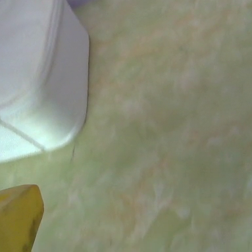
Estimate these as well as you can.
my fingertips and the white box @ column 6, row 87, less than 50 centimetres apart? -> Yes.
